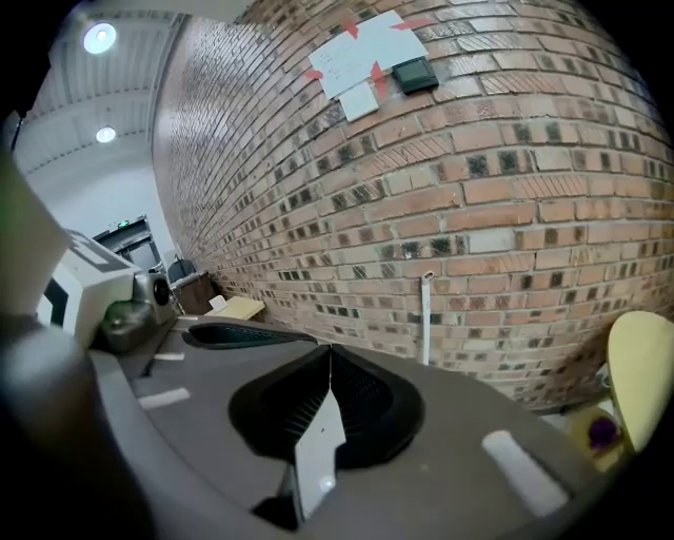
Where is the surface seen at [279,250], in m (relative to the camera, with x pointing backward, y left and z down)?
(-0.712, 0.264, -0.078)

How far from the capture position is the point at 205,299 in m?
1.363

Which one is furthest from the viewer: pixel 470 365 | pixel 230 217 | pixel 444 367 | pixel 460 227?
pixel 230 217

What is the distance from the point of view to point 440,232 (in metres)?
0.354

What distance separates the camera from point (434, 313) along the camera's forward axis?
0.447m

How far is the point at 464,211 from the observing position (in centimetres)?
30.2

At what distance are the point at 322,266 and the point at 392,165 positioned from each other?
1.352ft

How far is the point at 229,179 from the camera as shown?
70.9cm

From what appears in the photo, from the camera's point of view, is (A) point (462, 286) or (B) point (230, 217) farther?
(B) point (230, 217)

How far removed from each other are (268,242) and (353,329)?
57.1 cm

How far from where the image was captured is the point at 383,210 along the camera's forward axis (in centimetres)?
40.8

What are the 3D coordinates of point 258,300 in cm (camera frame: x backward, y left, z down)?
(-108.3, 56.9, 24.0)

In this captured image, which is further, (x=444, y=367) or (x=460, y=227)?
(x=444, y=367)

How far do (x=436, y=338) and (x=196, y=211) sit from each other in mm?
1989

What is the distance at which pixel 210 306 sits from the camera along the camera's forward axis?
1397 millimetres

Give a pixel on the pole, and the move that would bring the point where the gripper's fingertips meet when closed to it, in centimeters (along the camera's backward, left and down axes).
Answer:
(425,315), offset (-33.3, -28.1, 9.6)

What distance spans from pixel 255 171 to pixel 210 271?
164.6 cm

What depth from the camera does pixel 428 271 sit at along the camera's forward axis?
1.341ft
